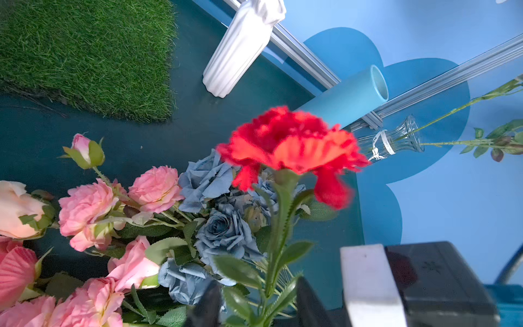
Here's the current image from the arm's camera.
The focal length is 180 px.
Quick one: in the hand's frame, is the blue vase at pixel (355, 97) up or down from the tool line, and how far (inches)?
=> 2.3 up
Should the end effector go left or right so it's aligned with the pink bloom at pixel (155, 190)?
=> left
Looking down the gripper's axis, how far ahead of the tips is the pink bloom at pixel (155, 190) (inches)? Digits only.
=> 4.8
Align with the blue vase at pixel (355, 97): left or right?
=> right
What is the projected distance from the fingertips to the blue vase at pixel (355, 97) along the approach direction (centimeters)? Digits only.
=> 30.3
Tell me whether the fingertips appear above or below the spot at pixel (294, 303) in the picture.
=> above
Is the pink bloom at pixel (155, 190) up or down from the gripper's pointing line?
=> down
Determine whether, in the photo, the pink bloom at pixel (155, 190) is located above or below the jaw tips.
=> above
